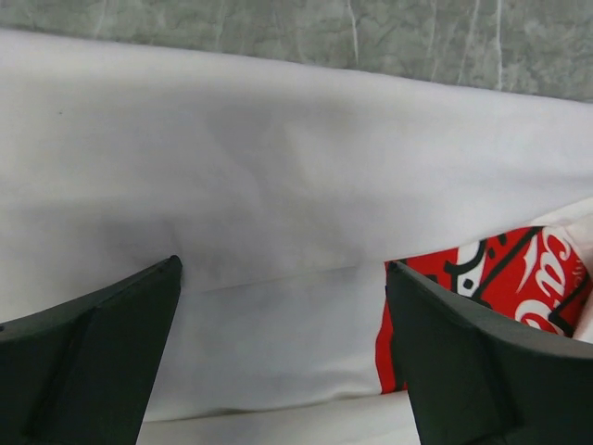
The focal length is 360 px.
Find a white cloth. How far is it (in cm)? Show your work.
Pixel: (276, 173)
Endpoints: (263, 408), (301, 66)
Size in pixels = sqrt((301 - 263)^2 + (408 - 66)^2) = 344 px
Real size ≈ 16.6 cm
Depth = focal length * real size / size in pixels = 360 * 16.6 / 344 = 17.4 cm
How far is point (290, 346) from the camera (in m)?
0.183
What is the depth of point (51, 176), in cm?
12.9
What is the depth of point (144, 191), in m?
0.142
